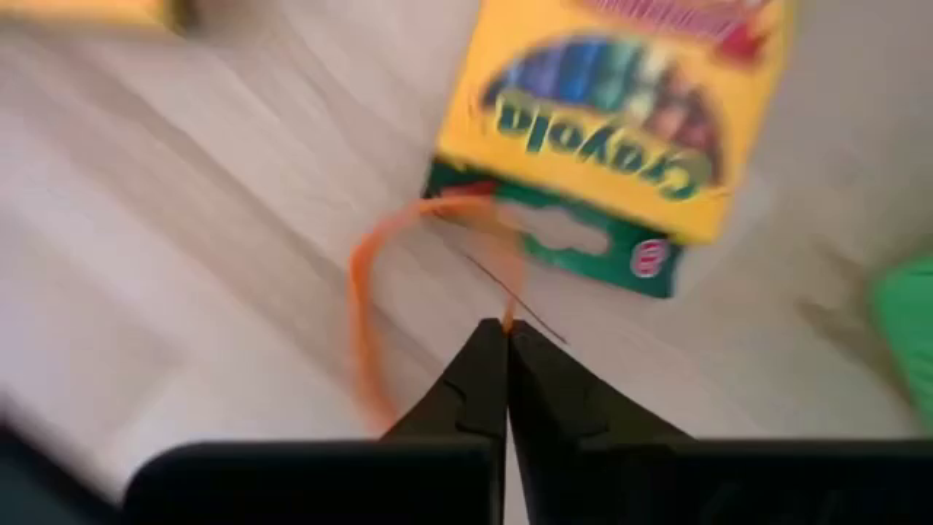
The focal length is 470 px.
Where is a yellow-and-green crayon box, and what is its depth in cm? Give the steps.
Pixel: (614, 92)
Edges: (476, 32), (757, 129)
Apparent span = √((757 − 476)² + (129 − 32)²) = 297 px
Real span ≈ 7.0 cm
Depth = focal length × real span / apparent span = 470 × 7.0 / 297 = 11.1 cm
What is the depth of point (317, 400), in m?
0.133
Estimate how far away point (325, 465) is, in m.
0.034
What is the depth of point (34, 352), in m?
0.131
